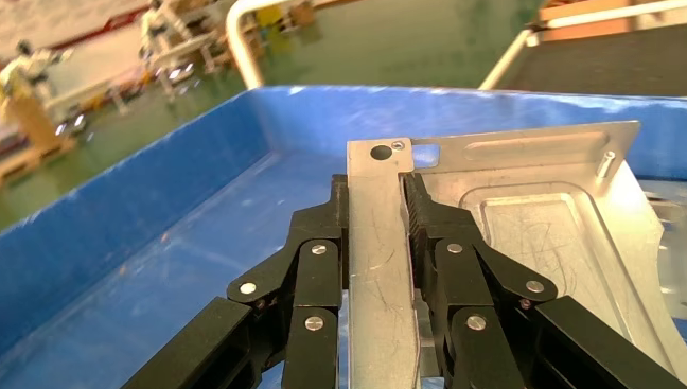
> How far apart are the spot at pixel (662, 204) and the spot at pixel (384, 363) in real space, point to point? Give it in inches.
11.4 in
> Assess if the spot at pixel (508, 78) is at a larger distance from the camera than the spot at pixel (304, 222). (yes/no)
yes
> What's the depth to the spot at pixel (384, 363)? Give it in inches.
4.7 in
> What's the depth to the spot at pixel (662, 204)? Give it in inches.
12.4 in
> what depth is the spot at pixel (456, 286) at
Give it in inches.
4.1 in
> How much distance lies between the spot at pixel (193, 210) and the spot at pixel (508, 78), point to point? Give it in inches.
33.4 in
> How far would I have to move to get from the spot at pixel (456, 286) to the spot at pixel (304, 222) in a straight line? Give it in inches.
2.0 in
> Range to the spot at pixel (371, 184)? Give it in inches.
6.5 in
